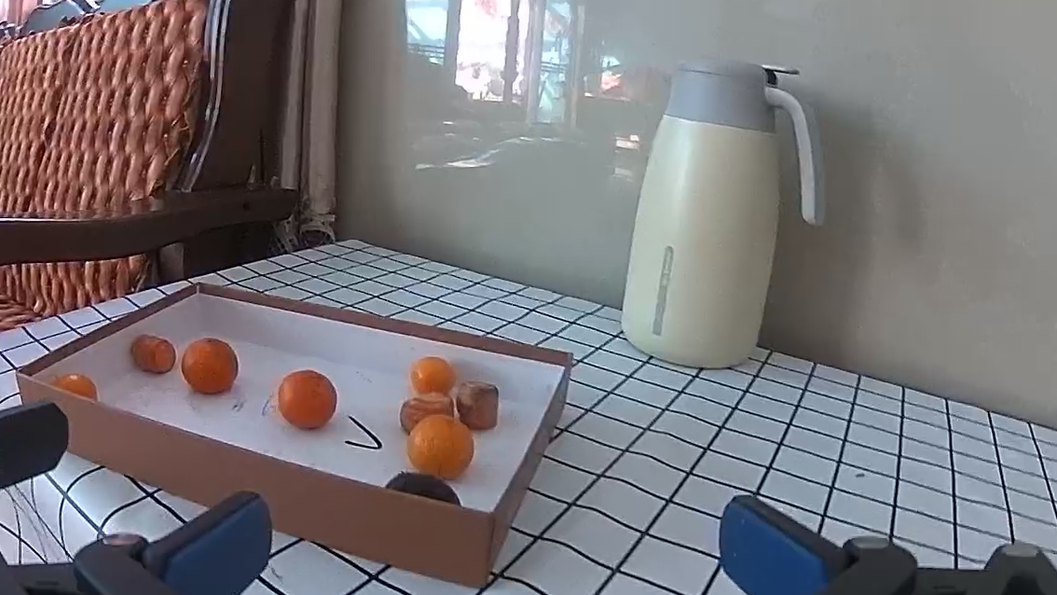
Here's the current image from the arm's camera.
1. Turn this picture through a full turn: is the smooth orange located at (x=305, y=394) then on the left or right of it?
left
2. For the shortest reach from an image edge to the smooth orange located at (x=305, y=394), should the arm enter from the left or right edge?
left
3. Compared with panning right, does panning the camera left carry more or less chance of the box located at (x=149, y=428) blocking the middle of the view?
more
